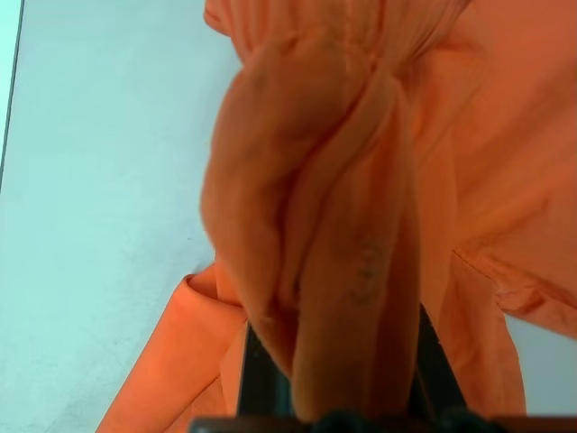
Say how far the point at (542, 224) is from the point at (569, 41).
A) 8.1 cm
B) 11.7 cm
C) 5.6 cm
A
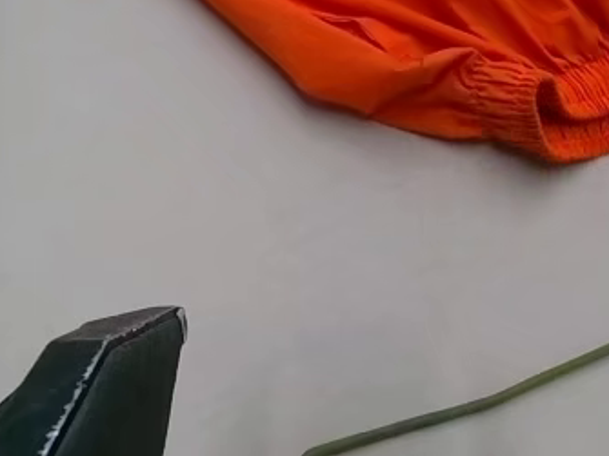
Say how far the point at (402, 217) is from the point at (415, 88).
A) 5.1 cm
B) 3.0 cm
A
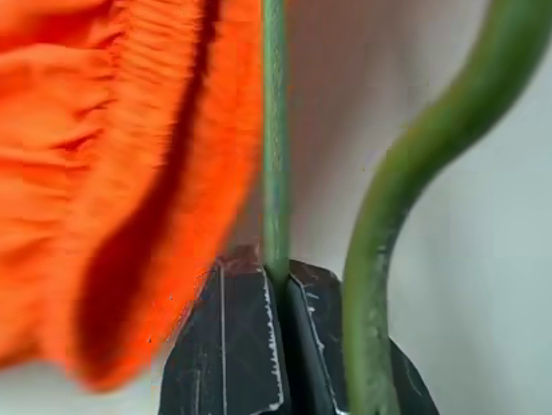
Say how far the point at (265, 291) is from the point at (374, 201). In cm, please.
2.1 cm
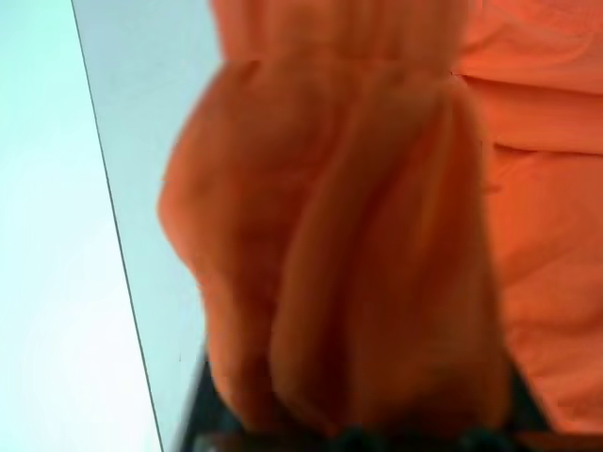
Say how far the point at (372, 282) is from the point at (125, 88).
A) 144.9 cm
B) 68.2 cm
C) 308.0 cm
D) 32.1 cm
D
